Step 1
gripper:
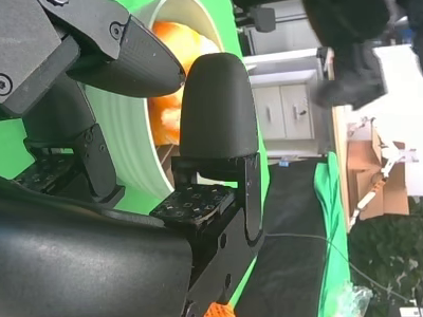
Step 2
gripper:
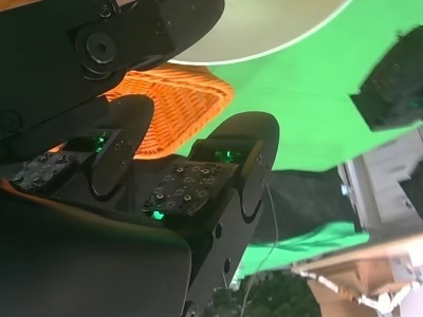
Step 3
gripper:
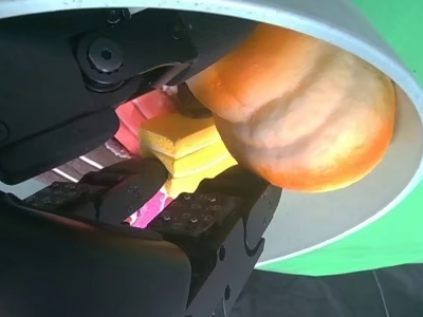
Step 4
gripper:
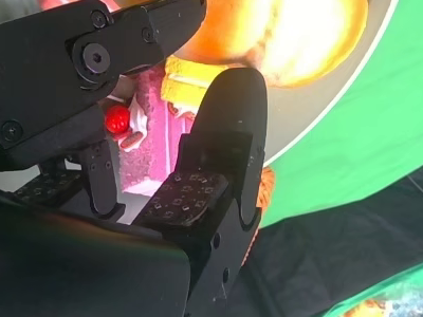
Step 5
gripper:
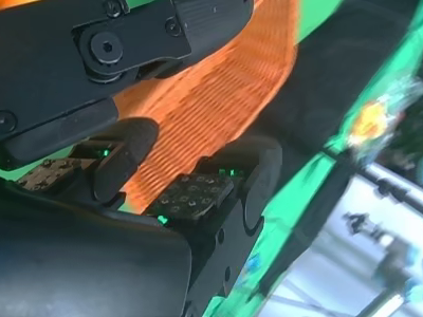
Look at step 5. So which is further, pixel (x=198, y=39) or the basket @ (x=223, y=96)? the basket @ (x=223, y=96)
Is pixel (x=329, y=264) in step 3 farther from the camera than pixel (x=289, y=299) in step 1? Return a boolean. false
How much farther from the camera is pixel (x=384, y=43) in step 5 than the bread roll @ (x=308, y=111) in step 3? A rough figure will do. 989 millimetres
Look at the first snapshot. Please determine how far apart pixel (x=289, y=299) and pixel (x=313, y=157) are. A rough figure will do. 561 millimetres
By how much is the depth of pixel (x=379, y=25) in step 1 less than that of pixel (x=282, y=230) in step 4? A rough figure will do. 646 millimetres
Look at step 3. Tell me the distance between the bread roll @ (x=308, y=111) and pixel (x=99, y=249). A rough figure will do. 79 millimetres
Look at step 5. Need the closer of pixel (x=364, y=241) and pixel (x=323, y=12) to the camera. pixel (x=323, y=12)
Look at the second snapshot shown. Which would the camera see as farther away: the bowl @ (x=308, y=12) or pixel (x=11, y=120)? the bowl @ (x=308, y=12)
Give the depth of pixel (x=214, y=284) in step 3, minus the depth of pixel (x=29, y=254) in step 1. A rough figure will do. 30 millimetres
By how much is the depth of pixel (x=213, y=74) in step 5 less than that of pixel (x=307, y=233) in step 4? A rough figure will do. 391 millimetres
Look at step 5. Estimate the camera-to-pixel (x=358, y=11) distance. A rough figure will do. 1157 millimetres
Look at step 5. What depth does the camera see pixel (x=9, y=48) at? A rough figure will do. 70 millimetres
